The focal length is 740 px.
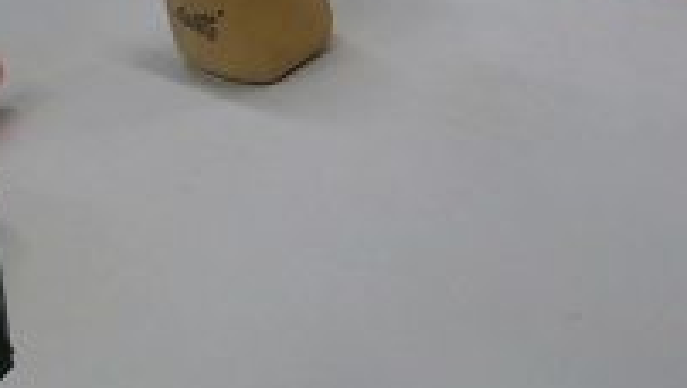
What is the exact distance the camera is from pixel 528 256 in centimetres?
23.7

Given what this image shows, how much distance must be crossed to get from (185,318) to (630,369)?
13.0cm

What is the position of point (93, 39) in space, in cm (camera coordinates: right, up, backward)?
(-15.0, 9.3, -43.0)

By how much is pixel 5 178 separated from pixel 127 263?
9.8cm

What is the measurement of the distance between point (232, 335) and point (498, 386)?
7.9 centimetres

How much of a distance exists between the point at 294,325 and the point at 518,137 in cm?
12.1

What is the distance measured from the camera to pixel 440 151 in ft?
0.951

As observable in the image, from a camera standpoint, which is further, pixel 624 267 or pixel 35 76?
pixel 35 76

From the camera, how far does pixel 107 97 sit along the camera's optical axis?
0.367 m

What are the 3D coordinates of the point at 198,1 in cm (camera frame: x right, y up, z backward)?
(-6.7, 8.8, -33.3)

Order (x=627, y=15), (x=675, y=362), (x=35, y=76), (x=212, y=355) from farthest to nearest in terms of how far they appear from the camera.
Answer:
(x=35, y=76), (x=627, y=15), (x=212, y=355), (x=675, y=362)

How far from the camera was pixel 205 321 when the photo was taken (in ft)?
0.759

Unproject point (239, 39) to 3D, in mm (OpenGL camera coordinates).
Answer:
(-48, 71, -336)

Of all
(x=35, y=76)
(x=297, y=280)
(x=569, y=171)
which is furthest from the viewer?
(x=35, y=76)

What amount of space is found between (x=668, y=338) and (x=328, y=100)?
179 mm

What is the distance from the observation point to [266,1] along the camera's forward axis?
0.330m

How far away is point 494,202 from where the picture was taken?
260mm

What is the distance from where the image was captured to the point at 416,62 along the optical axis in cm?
35.1

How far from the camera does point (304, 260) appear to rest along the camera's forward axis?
0.249 meters

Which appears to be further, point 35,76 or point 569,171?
point 35,76

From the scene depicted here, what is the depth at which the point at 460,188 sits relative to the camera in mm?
270

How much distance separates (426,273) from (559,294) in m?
0.040

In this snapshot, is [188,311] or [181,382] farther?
[188,311]
